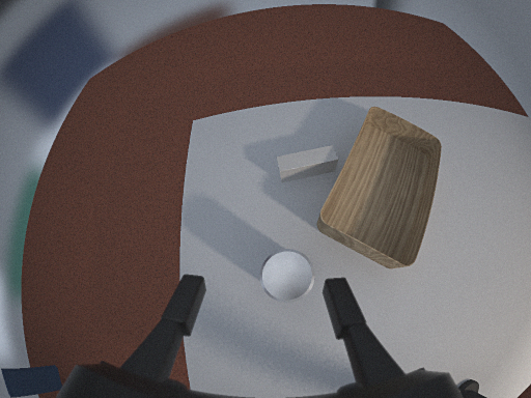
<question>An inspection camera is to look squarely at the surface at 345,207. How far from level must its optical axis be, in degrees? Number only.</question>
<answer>90</answer>
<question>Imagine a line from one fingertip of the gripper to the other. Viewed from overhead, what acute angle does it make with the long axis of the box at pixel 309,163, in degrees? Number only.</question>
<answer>11</answer>
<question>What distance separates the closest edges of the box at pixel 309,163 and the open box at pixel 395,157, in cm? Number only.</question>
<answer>1.5</answer>
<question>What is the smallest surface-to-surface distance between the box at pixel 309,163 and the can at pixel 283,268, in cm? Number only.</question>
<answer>15.0</answer>
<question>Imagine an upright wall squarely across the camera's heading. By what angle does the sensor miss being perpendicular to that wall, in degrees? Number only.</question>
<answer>23</answer>
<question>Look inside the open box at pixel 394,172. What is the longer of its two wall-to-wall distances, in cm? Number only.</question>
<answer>29.7</answer>
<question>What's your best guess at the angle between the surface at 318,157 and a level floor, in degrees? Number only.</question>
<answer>1</answer>
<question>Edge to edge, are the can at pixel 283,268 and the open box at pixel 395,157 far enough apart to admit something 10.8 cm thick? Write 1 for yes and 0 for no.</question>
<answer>0</answer>
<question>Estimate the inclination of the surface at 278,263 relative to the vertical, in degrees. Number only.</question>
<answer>90</answer>
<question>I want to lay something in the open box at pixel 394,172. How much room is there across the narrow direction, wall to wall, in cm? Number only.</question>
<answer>18.3</answer>
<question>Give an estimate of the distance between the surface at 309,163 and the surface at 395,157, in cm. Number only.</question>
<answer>22.1</answer>
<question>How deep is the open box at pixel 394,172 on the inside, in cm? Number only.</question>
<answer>6.6</answer>
